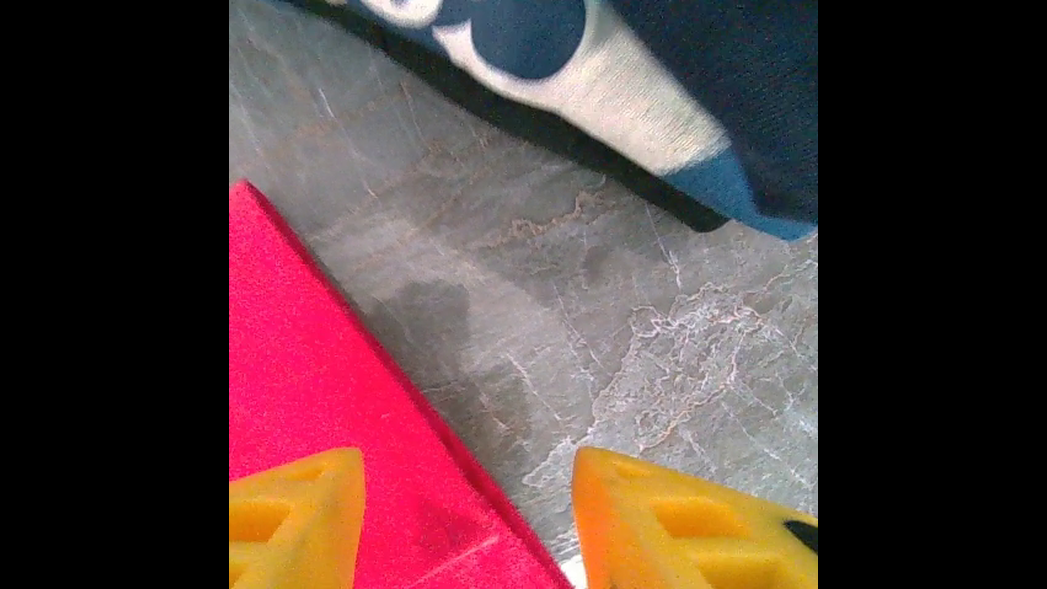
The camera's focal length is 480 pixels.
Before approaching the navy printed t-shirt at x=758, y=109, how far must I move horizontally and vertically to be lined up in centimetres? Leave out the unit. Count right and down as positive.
4.7, -6.5
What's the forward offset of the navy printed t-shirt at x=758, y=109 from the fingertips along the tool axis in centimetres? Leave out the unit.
1.5
